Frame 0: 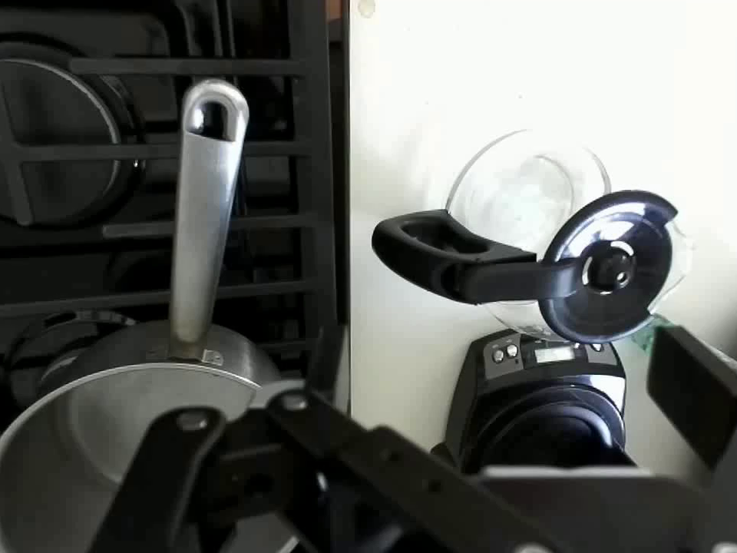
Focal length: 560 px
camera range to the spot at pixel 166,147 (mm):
381
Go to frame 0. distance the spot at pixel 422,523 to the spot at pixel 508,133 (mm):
410
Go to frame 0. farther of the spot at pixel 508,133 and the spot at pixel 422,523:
spot at pixel 508,133
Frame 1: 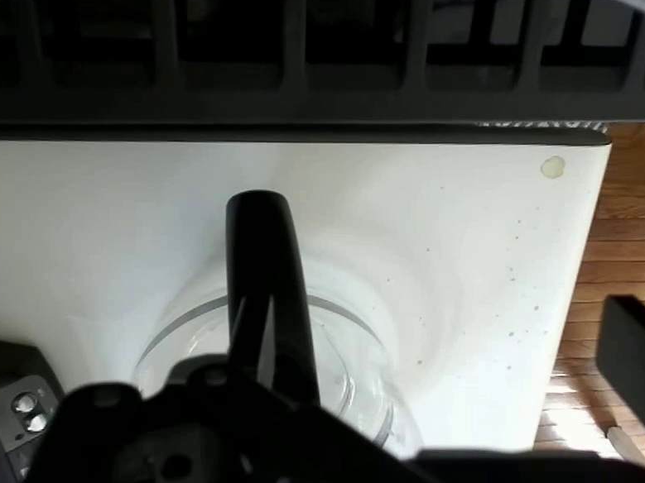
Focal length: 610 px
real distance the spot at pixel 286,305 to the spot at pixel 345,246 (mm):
121
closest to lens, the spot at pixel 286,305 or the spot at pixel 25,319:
spot at pixel 286,305
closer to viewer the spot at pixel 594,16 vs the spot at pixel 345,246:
spot at pixel 594,16
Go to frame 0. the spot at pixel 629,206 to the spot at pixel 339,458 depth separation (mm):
240
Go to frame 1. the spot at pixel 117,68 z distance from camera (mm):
240
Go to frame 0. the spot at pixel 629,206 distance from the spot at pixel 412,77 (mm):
183
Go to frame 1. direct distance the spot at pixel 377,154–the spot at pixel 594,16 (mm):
116
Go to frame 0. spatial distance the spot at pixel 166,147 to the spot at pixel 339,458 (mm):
337
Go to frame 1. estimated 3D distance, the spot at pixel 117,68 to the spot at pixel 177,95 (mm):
25
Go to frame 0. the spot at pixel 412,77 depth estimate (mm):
415
